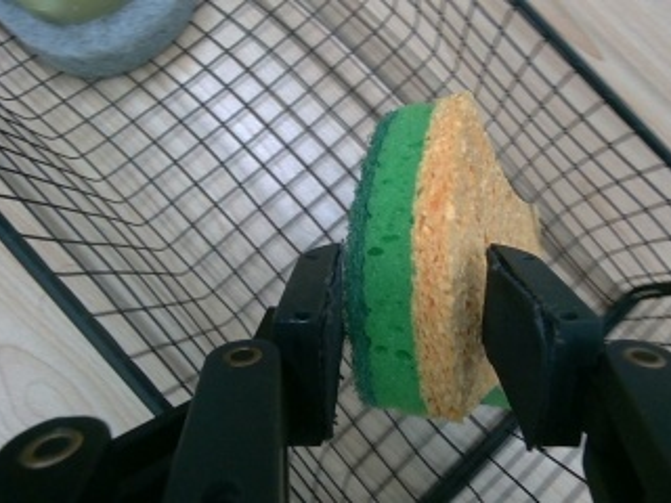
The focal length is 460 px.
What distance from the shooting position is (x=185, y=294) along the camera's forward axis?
190mm

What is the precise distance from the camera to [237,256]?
191mm

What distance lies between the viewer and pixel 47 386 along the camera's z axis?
0.614ft

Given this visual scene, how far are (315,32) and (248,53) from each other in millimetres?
32

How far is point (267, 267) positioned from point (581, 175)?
0.142 meters

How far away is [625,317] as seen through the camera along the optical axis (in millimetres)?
185

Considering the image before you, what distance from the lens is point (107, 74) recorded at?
0.201 m

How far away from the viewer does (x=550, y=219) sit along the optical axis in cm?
19.1

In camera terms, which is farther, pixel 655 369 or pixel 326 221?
pixel 326 221

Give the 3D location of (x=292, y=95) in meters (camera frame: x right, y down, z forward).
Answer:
(-0.018, -0.069, 0.202)

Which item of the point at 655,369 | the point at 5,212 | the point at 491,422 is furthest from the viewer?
the point at 5,212

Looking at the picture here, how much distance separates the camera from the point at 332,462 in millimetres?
179

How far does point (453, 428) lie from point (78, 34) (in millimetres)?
215

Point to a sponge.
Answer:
(426, 260)

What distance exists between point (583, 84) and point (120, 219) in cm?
21.3

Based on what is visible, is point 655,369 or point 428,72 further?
point 428,72

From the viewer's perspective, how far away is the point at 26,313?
19.2 centimetres

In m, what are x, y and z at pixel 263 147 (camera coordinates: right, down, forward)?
(-0.030, -0.045, 0.199)
